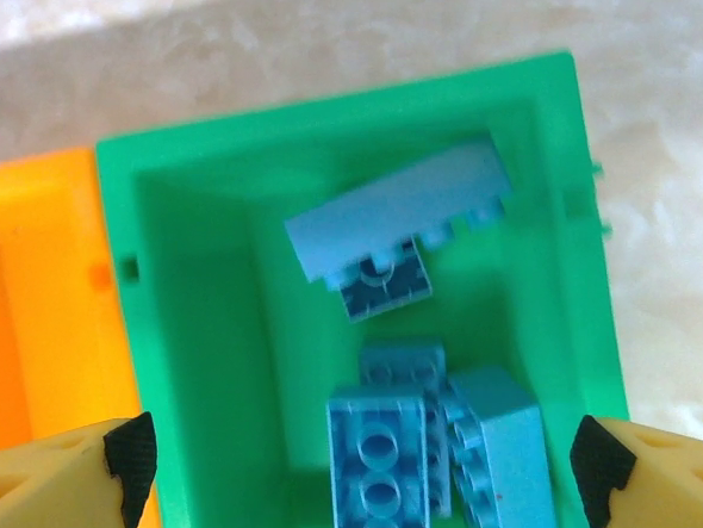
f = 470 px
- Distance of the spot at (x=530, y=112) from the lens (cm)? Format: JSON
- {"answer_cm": 11.0}
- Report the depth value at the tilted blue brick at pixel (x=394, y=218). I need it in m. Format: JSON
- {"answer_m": 0.135}
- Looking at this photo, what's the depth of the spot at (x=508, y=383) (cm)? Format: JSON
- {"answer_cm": 15.8}
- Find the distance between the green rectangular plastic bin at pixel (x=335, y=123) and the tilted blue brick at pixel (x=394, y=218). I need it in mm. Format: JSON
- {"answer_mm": 34}
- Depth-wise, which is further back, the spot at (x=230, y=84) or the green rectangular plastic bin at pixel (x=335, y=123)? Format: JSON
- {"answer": "spot at (x=230, y=84)"}
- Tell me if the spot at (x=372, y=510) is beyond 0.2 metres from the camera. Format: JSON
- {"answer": false}
